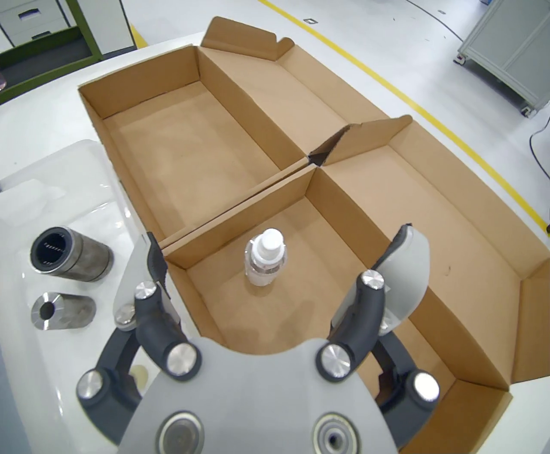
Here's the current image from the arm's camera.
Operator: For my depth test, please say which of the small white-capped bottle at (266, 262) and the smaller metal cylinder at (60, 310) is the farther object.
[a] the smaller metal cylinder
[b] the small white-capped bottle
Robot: a
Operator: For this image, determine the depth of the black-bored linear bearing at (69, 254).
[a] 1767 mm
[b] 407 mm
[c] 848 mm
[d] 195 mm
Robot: d
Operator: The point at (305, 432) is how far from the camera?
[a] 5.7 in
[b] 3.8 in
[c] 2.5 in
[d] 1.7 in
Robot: d
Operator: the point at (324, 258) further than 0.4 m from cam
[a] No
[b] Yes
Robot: a
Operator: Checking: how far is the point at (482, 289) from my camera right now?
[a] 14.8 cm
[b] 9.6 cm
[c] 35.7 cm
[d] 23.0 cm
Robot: d
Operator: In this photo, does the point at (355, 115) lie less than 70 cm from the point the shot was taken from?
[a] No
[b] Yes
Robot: b
